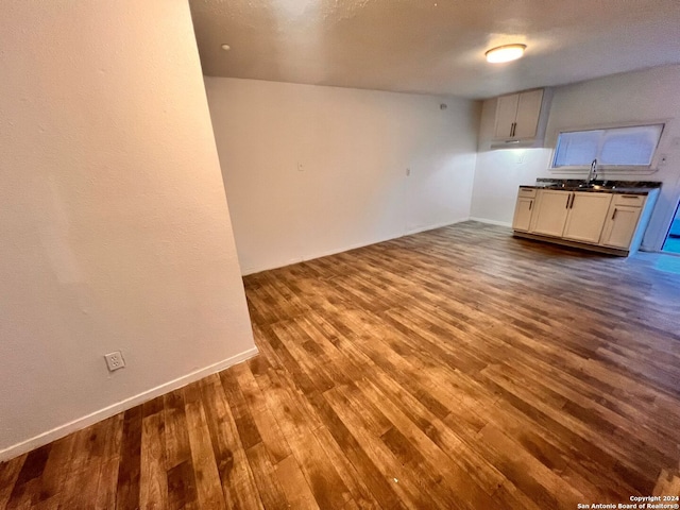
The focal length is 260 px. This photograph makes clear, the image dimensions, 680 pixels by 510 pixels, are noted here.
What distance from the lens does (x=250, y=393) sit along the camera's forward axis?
1722mm

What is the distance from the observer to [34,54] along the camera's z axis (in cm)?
112

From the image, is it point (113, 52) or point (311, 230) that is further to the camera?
point (311, 230)

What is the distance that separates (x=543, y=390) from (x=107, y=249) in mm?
2719

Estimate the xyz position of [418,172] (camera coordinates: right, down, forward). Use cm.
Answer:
(146, -154, 488)

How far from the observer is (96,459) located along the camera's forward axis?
4.49 feet

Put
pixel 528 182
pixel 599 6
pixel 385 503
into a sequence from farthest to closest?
pixel 528 182
pixel 599 6
pixel 385 503

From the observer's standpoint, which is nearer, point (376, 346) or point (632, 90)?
point (376, 346)

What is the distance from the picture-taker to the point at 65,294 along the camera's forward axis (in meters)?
1.36

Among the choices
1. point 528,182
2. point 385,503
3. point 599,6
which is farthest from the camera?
point 528,182

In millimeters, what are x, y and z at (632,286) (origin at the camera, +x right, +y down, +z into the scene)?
(3231, 346, 2887)

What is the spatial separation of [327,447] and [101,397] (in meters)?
1.39

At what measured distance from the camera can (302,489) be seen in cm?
120

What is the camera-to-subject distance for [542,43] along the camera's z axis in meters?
2.38

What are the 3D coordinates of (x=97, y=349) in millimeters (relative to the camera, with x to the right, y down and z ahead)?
(-1389, 538, 1496)

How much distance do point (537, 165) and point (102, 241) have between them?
6.03m

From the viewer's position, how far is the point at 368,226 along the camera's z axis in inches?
180

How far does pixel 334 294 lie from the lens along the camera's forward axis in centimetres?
294

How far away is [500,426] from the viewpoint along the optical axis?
146cm

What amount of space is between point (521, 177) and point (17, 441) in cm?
672

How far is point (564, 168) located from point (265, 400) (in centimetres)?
556

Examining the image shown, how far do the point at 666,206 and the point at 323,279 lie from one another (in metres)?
4.73

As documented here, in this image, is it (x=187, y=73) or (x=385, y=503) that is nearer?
(x=385, y=503)
